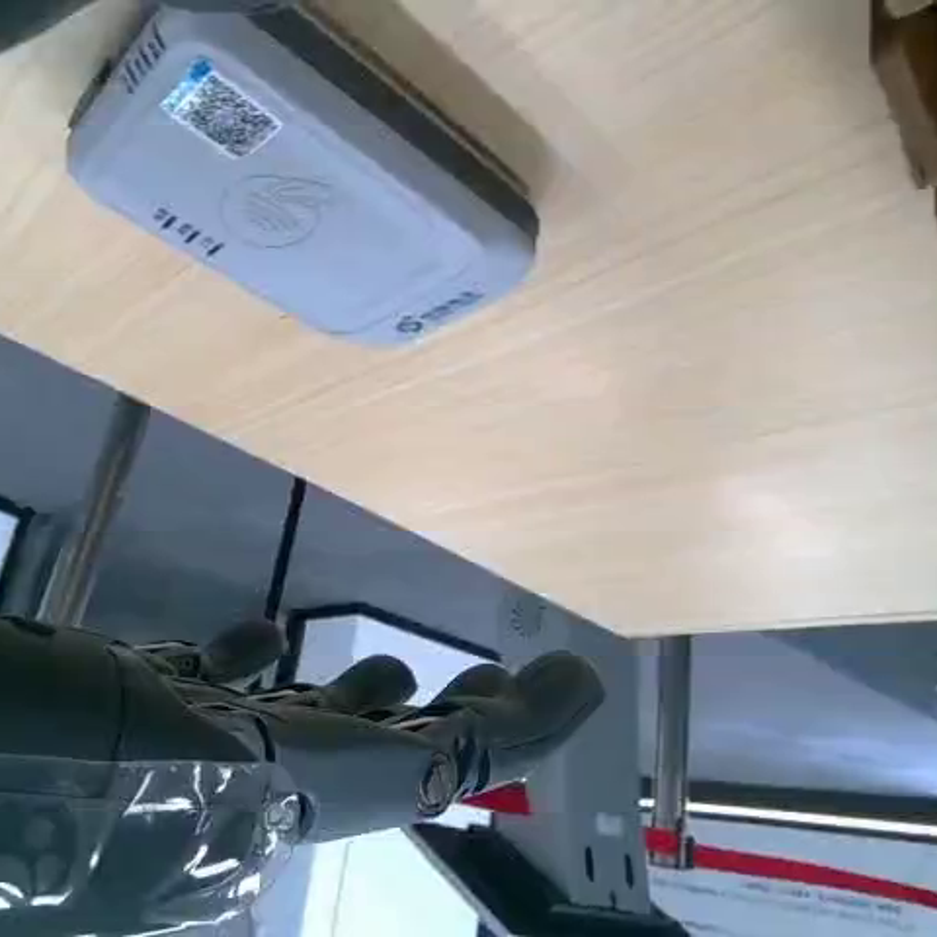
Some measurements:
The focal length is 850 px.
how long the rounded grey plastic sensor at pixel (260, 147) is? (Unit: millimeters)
122 millimeters
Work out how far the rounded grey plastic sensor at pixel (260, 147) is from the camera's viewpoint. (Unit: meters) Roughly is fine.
0.22 meters
